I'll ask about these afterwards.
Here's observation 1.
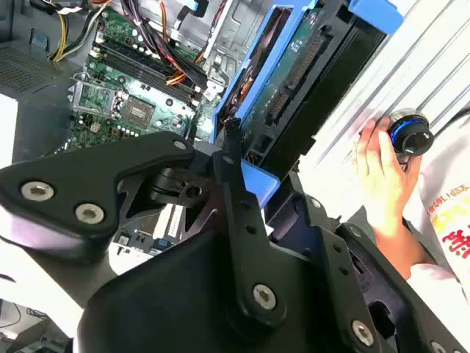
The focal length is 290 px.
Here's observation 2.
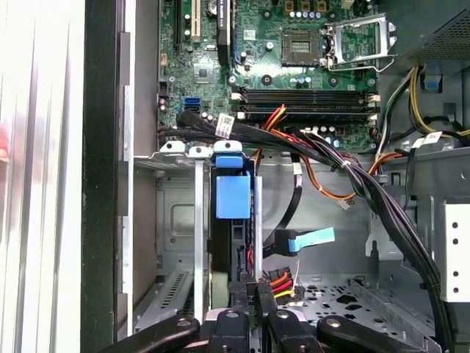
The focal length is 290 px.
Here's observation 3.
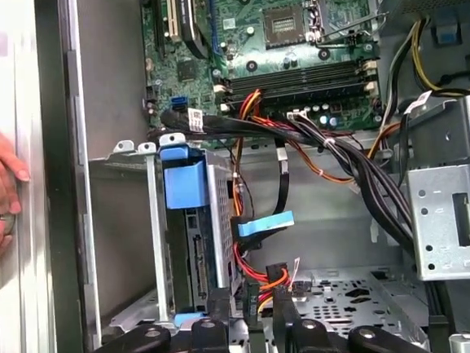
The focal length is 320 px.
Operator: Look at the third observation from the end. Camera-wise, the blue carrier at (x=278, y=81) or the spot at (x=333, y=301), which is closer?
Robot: It looks like the spot at (x=333, y=301) is nearer.
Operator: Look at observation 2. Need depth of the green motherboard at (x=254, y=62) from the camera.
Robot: That's 32 cm.
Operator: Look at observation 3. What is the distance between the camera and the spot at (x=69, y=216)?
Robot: 20 cm.
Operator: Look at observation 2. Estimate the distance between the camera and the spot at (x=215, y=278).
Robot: Depth: 18 cm.
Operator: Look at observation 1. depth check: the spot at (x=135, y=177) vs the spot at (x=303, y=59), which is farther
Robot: That would be the spot at (x=303, y=59).
